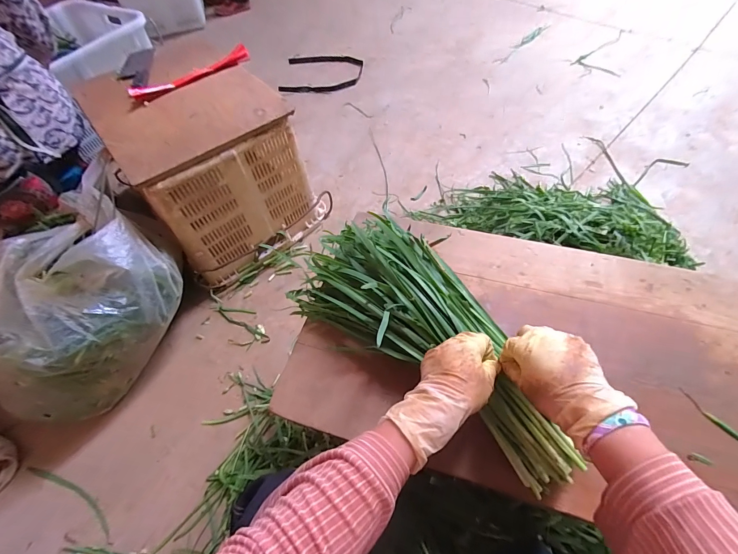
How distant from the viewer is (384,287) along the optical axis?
496 millimetres

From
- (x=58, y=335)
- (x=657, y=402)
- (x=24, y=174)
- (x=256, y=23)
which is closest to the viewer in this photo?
(x=657, y=402)

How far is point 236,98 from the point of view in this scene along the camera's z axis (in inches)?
37.61

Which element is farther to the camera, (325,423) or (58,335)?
(58,335)

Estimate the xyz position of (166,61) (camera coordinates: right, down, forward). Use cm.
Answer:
(-62.2, -66.0, 105.5)

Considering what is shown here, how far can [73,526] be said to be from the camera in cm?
72.3

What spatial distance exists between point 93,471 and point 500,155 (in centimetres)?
157.6

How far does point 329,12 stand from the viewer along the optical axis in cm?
211.6

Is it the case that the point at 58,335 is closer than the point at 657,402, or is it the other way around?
the point at 657,402

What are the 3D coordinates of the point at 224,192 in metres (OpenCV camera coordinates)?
(-0.380, -0.223, 0.905)

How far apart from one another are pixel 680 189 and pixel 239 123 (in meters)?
1.44

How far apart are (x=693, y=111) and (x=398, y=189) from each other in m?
1.26

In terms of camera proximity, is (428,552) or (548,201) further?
(548,201)

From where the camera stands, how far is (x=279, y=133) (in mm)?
914

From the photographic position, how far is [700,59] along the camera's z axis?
162.4cm

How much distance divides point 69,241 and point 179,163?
0.33 m

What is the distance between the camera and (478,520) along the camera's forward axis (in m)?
0.53

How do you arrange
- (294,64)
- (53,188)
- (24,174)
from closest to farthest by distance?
1. (24,174)
2. (53,188)
3. (294,64)

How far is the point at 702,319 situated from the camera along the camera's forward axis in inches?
21.41

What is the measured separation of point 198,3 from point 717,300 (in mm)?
2873

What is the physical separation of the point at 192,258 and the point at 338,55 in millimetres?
1480

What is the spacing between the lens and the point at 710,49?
1.68 m

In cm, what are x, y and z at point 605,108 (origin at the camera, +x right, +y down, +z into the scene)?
(101.3, -71.9, 147.2)
